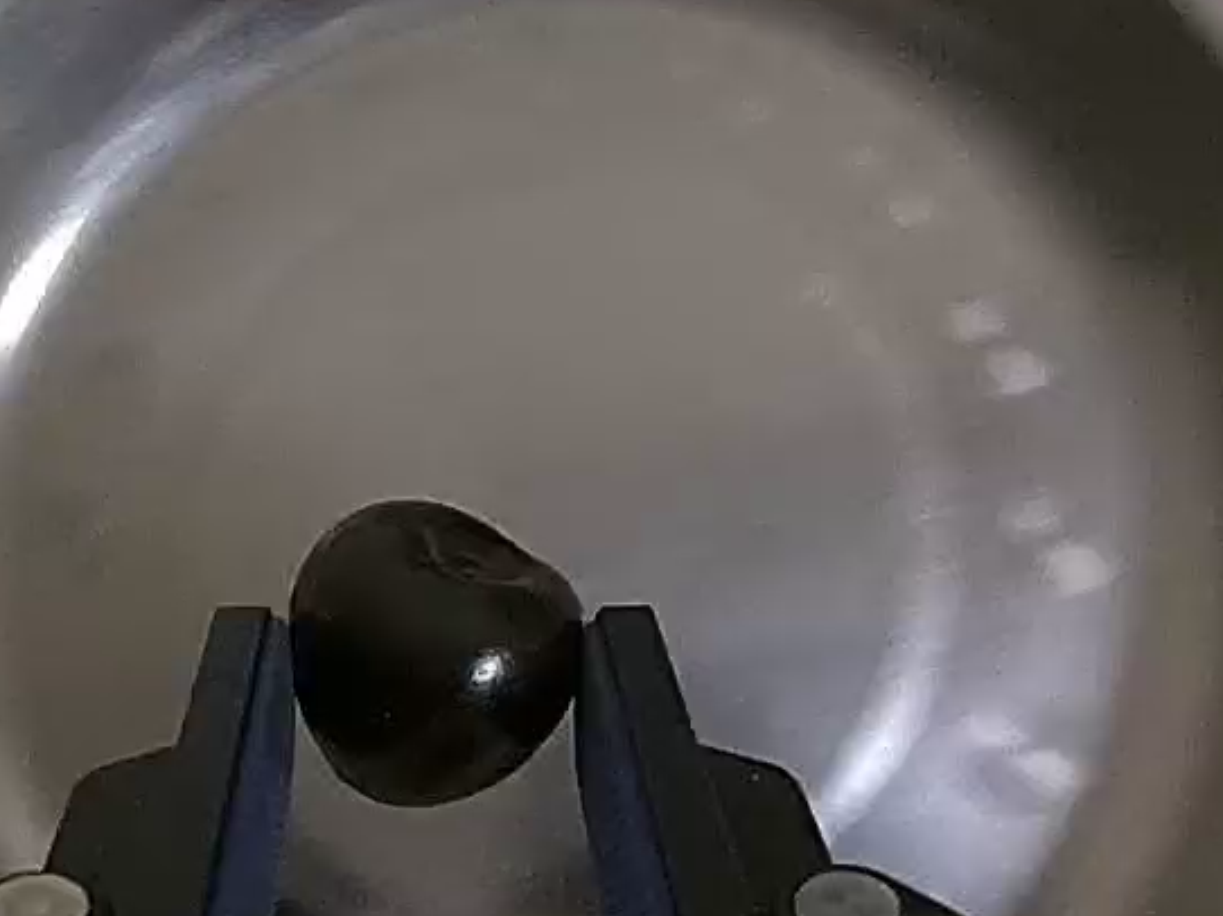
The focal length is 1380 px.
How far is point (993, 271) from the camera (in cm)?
18.5
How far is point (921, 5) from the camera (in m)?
0.192
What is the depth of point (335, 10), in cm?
22.2
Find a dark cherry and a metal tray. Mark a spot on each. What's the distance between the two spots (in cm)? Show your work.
Dark cherry: at (429, 641), depth ≈ 11.7 cm
Metal tray: at (680, 154), depth ≈ 20.4 cm
Difference in the image plane ≈ 6.4 cm
Depth difference = 20.4 − 11.7 = 8.7 cm
Distance = √(difference in the image plane² + depth difference²) = √(6.4² + 8.7²) = 10.8 cm
